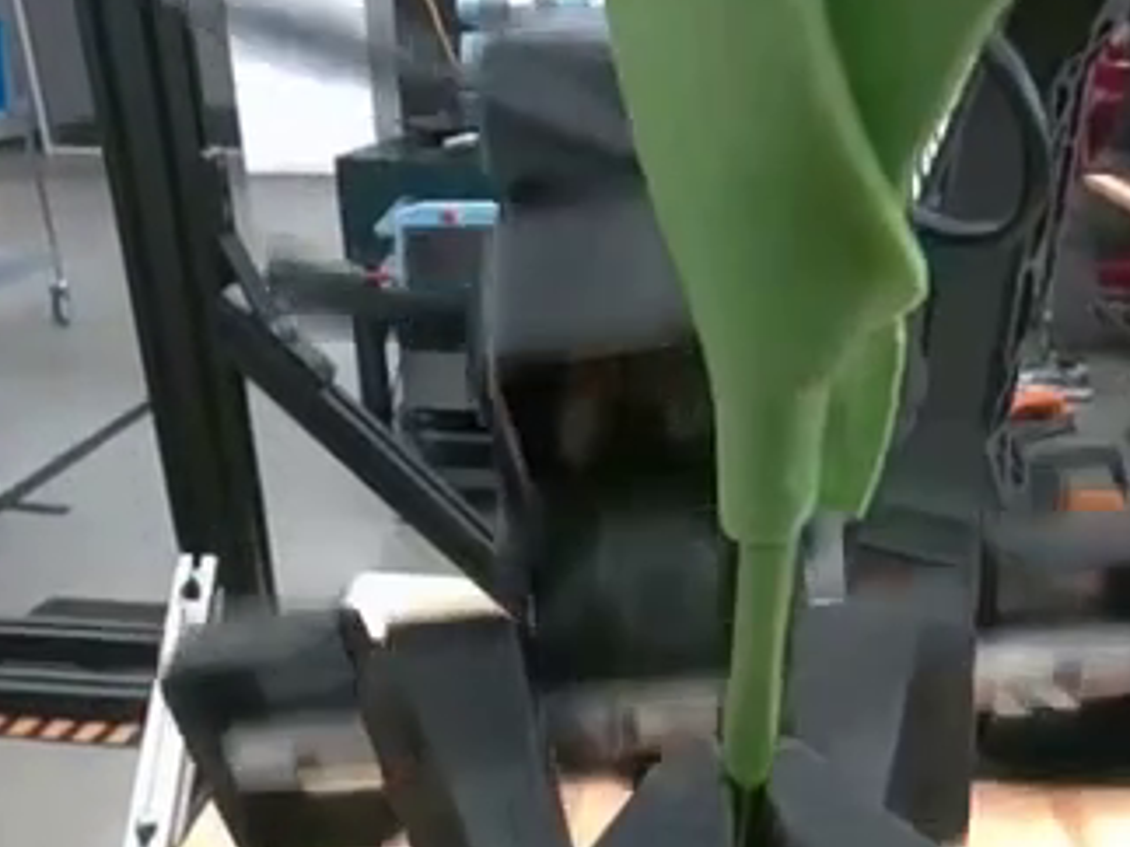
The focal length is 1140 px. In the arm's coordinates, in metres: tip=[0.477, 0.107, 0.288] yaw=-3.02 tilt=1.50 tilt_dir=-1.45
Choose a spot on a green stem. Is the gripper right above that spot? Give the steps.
Green stem: at (746, 729)
Spot straight below the gripper: (749, 779)
Gap right in the picture ≈ -0.001 m
Gap up in the picture ≈ -0.007 m (measured in the arm's xy plane; from this camera angle, the point appears above the landing spot)
Picture right, in the arm's axes = (cos(yaw), sin(yaw)) = (cos(-3.02), sin(-3.02)) = (-0.993, -0.121)
Picture up, in the arm's axes = (-sin(yaw), cos(yaw)) = (0.121, -0.993)
Move = gap right × picture right + gap up × picture up = -0.001 × (-0.993, -0.121) + (-0.007) × (0.121, -0.993) = (0.000, 0.007) m
New position = tip + move = (0.477, 0.107) + (0.000, 0.007) = (0.477, 0.114) m
Length of the move = √(0.000² + 0.007²) = 0.007 m
Lined up (within 0.02 m)? 0.007 < 0.02, so yes
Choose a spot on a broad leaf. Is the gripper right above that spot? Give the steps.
Broad leaf: at (792, 162)
Spot straight below the gripper: (749, 779)
Gap right in the picture ≈ 0.002 m
Gap up in the picture ≈ -0.006 m (measured in the arm's xy plane; from this camera angle, the point appears above the landing spot)
Picture right, in the arm's axes = (cos(yaw), sin(yaw)) = (cos(-3.02), sin(-3.02)) = (-0.993, -0.121)
Picture up, in the arm's axes = (-sin(yaw), cos(yaw)) = (0.121, -0.993)
Move = gap right × picture right + gap up × picture up = 0.002 × (-0.993, -0.121) + (-0.006) × (0.121, -0.993) = (-0.003, 0.006) m
New position = tip + move = (0.477, 0.107) + (-0.003, 0.006) = (0.474, 0.113) m
Length of the move = √((-0.003)² + 0.006²) = 0.007 m
Lined up (within 0.02 m)? 0.007 < 0.02, so yes
